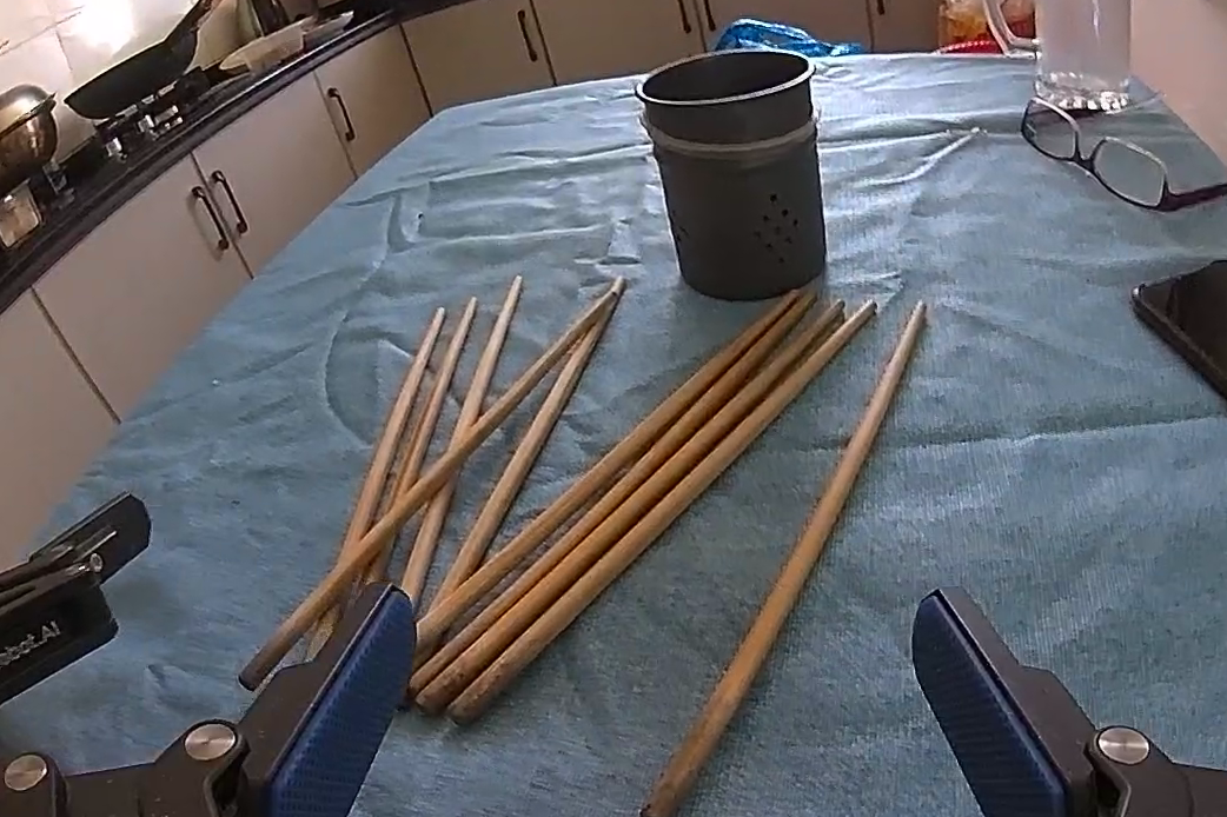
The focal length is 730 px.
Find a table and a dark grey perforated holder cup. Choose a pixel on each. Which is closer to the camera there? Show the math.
Table: at (1089, 549), depth ≈ 19.9 cm
Dark grey perforated holder cup: at (742, 178), depth ≈ 29.5 cm
Compare the depths: 19.9 < 29.5
Closer to the camera: table
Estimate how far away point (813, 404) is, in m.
0.28
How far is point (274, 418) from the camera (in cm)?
34.1
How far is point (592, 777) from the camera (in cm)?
17.9
